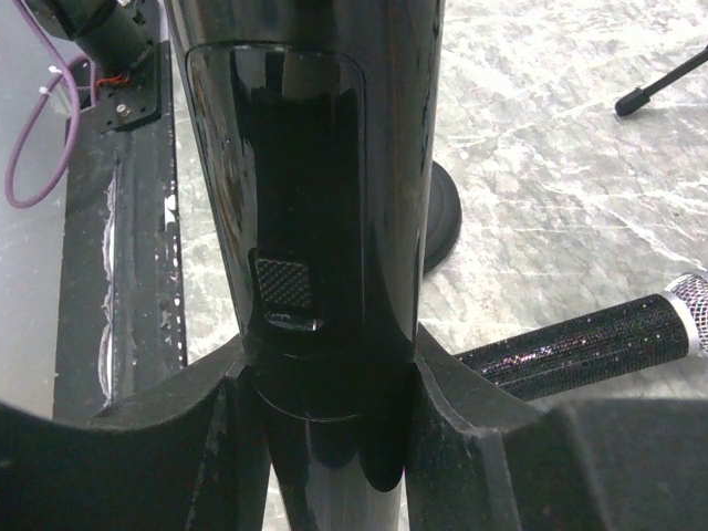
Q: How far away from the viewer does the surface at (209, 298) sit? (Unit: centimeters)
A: 39.4 centimetres.
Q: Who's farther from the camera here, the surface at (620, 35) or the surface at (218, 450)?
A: The surface at (620, 35).
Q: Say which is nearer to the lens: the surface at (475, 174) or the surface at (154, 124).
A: The surface at (475, 174).
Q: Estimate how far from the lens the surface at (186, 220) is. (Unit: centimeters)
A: 43.3 centimetres.
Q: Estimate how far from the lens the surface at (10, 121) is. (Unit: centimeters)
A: 55.7 centimetres.
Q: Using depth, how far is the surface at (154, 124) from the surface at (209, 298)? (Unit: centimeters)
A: 21.7 centimetres.
